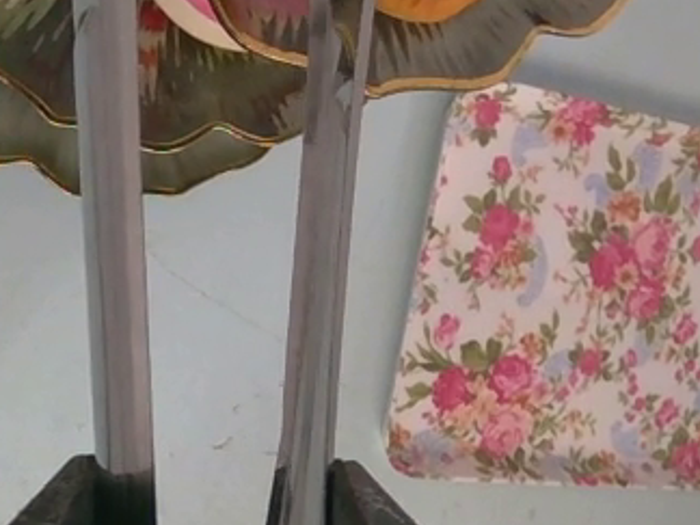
Input: What's the camera's distance to point (685, 11)? (Unit: cm)
Output: 56.5 cm
Input: Tell me which of point (679, 500) and point (3, 387) sits nearer to the lens.
Output: point (3, 387)
Input: Determine whether point (688, 377) is positioned farther from the camera than point (281, 268).
Output: yes
Input: Can you tell how far point (424, 249) is from the camera? (Unit: cm)
Output: 50.3 cm
Input: Give an estimate of the distance between point (679, 500) and point (281, 268). (Unit: cm)
Output: 33.1 cm
Input: What's the camera's distance to point (558, 493)? (Unit: cm)
Output: 57.6 cm
